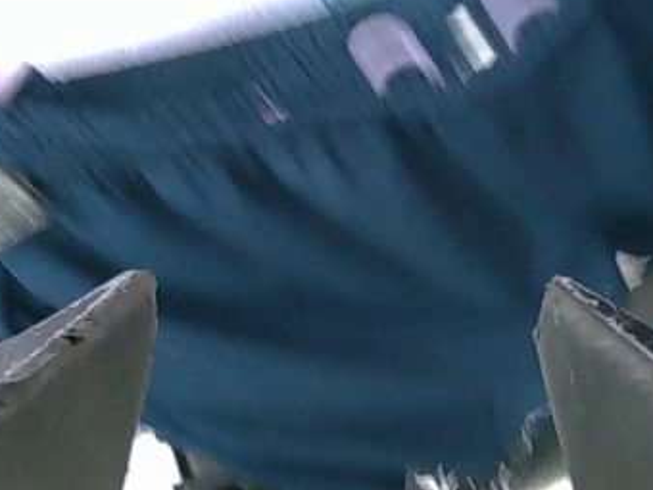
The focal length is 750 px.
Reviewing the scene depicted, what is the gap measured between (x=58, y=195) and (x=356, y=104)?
0.100m

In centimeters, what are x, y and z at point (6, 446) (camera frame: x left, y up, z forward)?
(3.6, -2.3, 8.8)

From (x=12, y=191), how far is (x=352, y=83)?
110mm

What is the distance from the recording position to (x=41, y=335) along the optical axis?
4.39 inches

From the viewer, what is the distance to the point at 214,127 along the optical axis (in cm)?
24.0

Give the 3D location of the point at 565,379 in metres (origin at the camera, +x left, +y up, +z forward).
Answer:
(-0.040, -0.023, 0.128)

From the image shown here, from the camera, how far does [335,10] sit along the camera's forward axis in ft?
0.776

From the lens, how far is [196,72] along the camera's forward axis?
23.5 centimetres

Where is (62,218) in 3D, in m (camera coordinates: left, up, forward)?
(0.088, 0.009, 0.252)

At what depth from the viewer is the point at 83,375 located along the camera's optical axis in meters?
0.111

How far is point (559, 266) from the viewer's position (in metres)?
0.301

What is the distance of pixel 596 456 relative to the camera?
11.3 centimetres

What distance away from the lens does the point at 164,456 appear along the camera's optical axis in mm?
632

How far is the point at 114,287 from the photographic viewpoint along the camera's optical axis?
0.135 m
